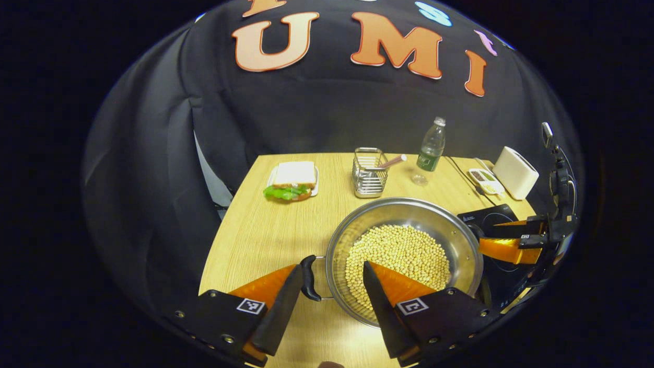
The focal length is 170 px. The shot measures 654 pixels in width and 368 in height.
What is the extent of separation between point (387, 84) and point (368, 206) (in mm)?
443

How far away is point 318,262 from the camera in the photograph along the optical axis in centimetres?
25.6

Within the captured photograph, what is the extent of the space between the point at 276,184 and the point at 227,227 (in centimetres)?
15.8

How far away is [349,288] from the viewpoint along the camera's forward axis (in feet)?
0.683

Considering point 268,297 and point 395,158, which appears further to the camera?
point 395,158

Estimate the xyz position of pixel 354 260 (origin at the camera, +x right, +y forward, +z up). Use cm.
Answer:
(4.6, 25.2, -14.7)

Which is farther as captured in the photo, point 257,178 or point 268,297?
point 257,178

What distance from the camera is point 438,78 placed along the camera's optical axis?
1.192 feet

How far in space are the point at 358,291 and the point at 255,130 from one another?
616mm

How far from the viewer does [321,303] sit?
0.634 ft

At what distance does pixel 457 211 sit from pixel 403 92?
453mm

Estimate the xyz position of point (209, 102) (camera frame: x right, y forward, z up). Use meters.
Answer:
(-0.428, 0.417, 0.338)

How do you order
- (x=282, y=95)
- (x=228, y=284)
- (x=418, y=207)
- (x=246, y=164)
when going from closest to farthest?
1. (x=228, y=284)
2. (x=418, y=207)
3. (x=282, y=95)
4. (x=246, y=164)

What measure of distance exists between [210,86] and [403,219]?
729 millimetres

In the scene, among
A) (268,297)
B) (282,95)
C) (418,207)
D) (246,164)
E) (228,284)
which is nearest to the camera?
(268,297)

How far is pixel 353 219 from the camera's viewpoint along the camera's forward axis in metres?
0.264

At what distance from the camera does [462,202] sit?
0.353 metres

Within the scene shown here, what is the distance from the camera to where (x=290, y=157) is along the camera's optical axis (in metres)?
0.557

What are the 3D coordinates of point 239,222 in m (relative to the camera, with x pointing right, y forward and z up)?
(-0.193, 0.319, -0.097)

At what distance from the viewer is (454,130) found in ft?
1.672

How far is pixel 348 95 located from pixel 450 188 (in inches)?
18.00

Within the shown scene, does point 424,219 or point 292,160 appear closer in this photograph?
point 424,219

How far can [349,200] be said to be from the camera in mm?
384
